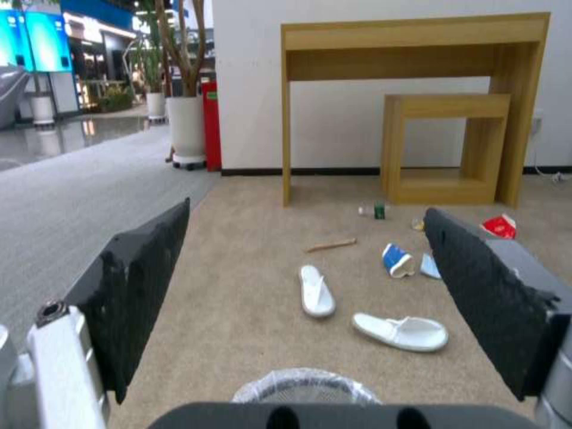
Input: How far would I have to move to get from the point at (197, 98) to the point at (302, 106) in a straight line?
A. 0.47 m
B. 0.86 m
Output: B
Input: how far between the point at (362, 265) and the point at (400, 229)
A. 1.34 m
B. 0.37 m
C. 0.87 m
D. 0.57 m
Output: B
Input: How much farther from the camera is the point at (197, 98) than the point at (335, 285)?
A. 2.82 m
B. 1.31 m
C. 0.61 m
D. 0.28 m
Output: B
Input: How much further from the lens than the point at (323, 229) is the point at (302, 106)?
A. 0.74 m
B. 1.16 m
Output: A
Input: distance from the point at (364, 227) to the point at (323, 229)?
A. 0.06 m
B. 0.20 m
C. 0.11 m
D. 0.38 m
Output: B
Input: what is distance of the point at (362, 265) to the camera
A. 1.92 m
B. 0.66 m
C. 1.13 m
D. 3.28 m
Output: C
